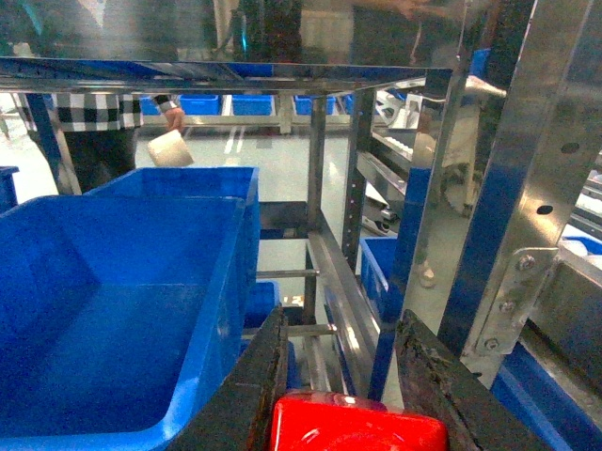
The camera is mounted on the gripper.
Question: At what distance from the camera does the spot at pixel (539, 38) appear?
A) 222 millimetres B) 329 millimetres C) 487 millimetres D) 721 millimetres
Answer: A

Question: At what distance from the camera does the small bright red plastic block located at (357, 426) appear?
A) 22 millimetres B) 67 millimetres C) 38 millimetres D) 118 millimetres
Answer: B

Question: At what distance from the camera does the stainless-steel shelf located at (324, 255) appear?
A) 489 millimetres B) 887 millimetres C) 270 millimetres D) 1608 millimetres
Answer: B

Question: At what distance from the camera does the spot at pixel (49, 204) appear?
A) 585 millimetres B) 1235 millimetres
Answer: A

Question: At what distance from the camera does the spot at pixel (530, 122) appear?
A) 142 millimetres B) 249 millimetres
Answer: B

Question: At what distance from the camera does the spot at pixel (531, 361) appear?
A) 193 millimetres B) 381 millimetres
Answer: B

